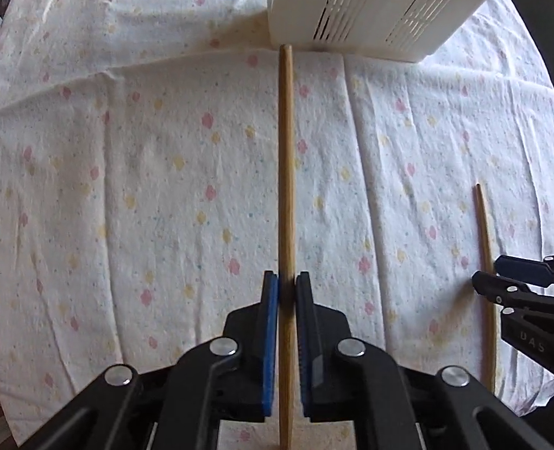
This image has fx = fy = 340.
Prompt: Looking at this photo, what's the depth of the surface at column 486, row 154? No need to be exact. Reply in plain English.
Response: 24 centimetres, roughly.

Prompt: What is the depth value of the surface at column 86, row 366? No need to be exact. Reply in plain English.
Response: Looks like 19 centimetres.

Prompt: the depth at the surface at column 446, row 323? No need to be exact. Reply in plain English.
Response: It's roughly 22 centimetres from the lens.

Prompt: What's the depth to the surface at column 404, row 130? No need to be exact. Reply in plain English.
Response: Depth: 23 centimetres.

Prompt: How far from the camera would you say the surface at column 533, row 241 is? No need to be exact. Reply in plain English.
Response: About 24 centimetres from the camera.

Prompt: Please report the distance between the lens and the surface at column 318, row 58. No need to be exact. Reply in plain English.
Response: About 22 centimetres from the camera.

